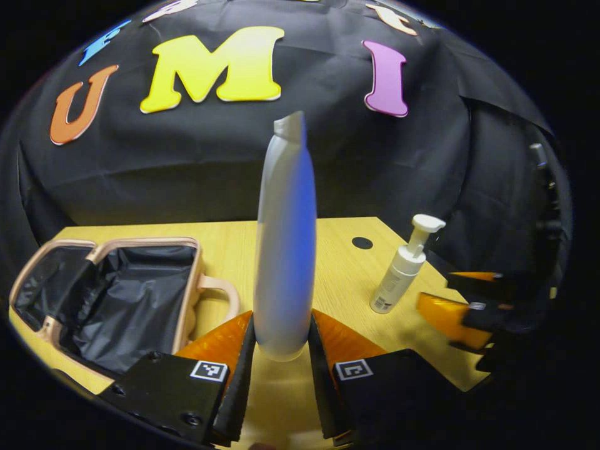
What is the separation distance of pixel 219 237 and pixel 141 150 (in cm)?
32.2

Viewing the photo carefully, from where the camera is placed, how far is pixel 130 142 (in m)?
0.306

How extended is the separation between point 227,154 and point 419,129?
1.821 feet

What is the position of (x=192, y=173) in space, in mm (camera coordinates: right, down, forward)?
(-250, -139, 400)

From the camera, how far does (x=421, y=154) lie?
0.504 metres

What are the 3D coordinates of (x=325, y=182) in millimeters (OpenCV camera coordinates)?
(68, -123, 497)

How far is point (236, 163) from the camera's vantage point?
16.39 inches

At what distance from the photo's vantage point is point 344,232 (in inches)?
19.65

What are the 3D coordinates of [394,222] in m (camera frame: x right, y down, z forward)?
(0.323, -0.012, 0.626)

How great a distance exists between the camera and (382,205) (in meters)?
0.578

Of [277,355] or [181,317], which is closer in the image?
[277,355]

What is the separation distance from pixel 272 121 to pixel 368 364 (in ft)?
1.546

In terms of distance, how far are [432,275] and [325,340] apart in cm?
39.4

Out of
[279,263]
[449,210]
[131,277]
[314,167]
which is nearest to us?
[279,263]

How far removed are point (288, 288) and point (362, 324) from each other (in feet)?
0.785

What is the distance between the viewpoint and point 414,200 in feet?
1.952

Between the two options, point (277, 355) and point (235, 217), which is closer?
point (277, 355)

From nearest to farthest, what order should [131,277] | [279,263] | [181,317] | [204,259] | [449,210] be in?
[279,263], [181,317], [131,277], [204,259], [449,210]

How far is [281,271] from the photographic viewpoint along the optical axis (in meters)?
0.087

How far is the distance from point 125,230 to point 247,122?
0.461 metres

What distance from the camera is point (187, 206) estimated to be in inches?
17.47

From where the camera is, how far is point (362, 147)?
1.517 ft

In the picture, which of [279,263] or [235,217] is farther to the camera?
[235,217]
